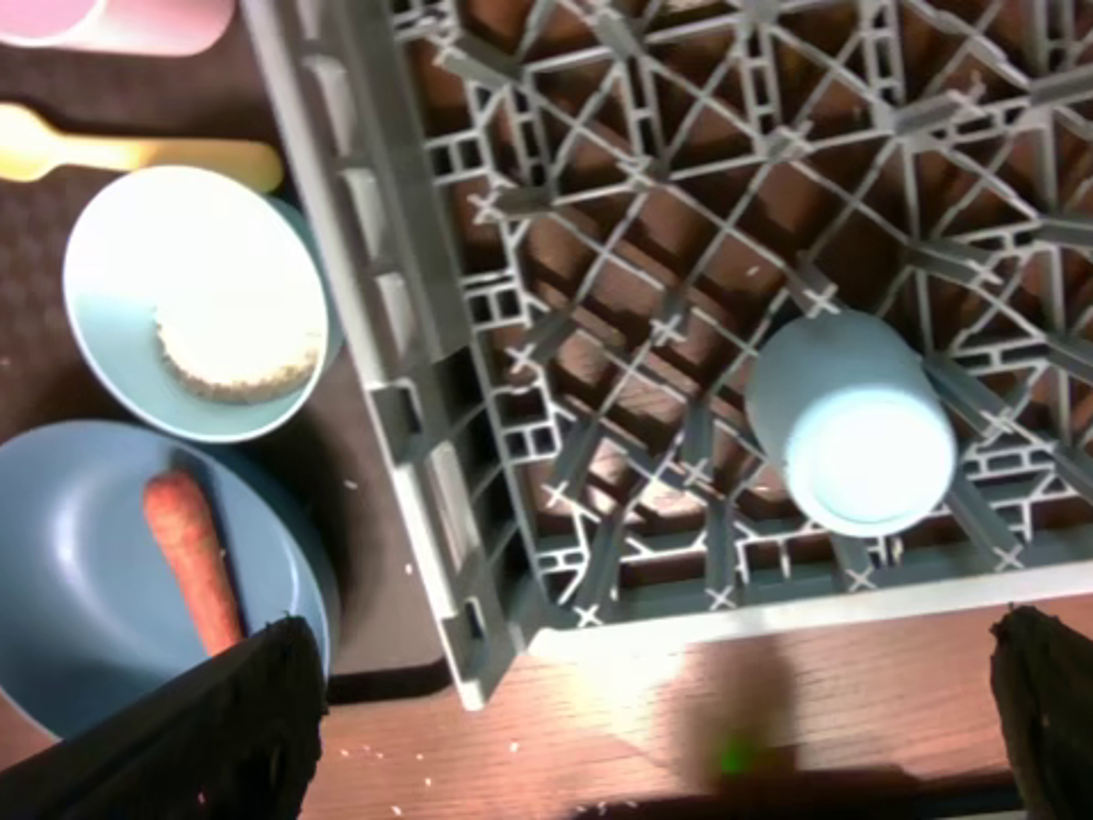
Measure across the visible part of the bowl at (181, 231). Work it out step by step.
True size: about 12.0 cm
Edge pixels: (155, 170), (241, 439)
Size in the image = sqrt((241 - 155)^2 + (439 - 170)^2) = 282 px
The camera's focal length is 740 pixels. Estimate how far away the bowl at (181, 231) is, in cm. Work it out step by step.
Depth = focal length * true size / size in the image = 740 * 12.0 / 282 = 31.5 cm
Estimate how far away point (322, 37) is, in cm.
26.0
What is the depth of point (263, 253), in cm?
34.5
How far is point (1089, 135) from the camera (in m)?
0.293
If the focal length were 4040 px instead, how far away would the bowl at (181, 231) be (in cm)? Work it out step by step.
Depth = focal length * true size / size in the image = 4040 * 12.0 / 282 = 171.9 cm
